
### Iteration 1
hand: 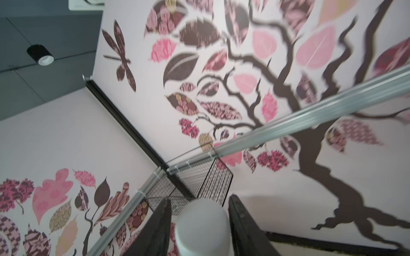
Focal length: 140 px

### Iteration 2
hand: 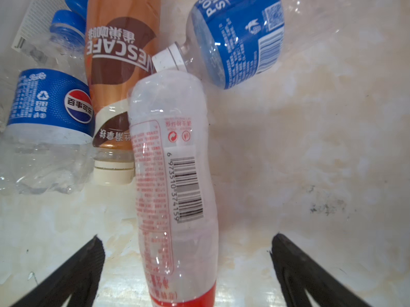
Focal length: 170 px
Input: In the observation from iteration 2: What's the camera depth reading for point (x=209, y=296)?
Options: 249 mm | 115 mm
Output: 115 mm
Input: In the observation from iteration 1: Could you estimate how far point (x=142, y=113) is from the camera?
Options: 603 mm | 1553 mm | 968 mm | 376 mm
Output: 603 mm
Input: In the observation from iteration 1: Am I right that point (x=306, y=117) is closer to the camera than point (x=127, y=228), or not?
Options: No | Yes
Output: Yes
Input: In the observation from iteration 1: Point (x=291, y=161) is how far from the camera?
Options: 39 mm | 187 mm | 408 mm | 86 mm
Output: 408 mm
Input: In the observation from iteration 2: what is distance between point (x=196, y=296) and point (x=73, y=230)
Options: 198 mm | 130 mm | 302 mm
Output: 130 mm
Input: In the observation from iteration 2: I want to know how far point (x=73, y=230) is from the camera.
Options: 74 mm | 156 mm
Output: 156 mm
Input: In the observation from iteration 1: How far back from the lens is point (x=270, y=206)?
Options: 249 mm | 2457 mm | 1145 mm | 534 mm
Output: 534 mm
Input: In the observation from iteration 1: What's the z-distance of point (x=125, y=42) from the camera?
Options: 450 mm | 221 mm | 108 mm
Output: 450 mm
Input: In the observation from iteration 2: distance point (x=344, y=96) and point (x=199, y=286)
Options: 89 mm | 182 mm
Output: 182 mm
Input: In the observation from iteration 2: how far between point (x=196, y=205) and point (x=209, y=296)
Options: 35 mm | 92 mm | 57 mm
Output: 57 mm
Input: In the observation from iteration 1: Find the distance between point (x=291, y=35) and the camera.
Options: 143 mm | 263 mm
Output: 263 mm
